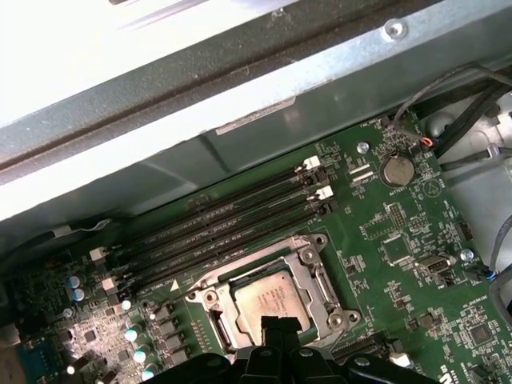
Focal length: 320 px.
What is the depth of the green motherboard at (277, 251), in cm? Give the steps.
Physical size ≈ 28.1 cm
Opposite edges: (66, 251), (477, 251)
Apparent size = 477 − 66 = 411 px
Depth = focal length × physical size ÷ apparent size = 320 × 28.1 ÷ 411 = 21.9 cm
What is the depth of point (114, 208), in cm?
17.8
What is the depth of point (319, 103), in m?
0.131
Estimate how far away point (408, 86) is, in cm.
17.2
